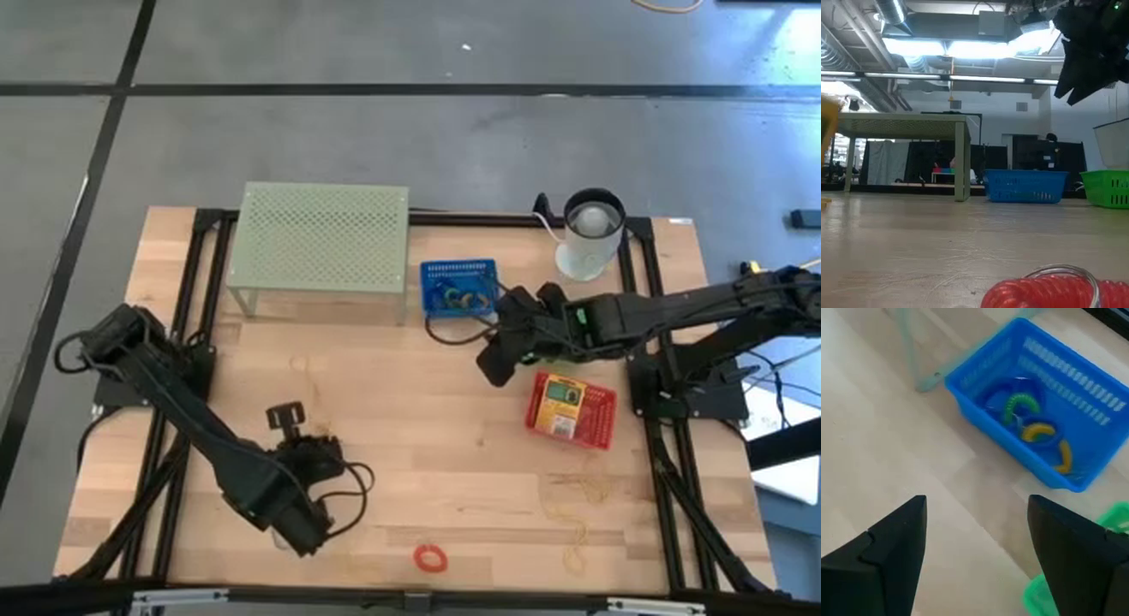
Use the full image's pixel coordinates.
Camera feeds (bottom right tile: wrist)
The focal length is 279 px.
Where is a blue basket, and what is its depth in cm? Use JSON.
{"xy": [1050, 410], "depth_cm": 30.5}
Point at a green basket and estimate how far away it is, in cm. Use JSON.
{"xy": [1127, 525], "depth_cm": 22.3}
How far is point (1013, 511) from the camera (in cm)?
27.1
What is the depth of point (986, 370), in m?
0.29
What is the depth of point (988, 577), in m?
0.25
